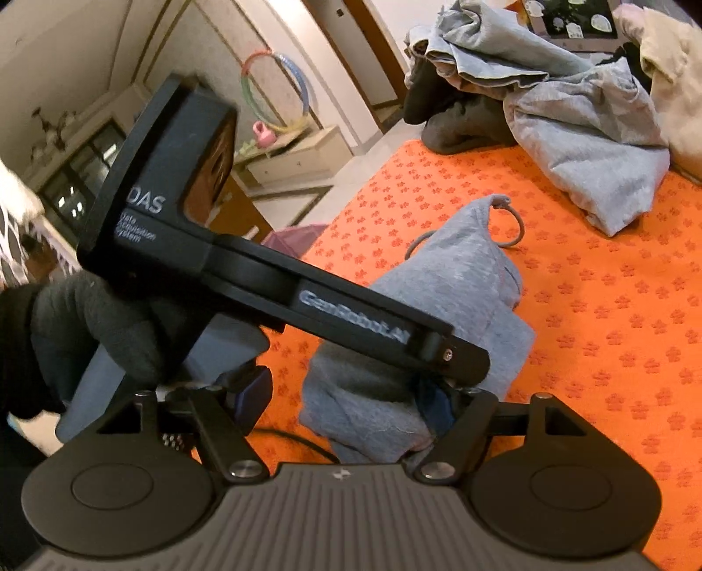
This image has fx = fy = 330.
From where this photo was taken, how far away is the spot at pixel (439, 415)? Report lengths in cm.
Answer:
9.6
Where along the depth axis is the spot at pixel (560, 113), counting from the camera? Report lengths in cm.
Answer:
20.2
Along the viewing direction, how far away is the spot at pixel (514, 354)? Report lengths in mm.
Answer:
146
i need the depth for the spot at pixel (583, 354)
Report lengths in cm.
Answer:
15.3
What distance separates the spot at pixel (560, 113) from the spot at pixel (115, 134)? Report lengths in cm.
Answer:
467.6
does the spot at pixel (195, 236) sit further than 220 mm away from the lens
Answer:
Nope.
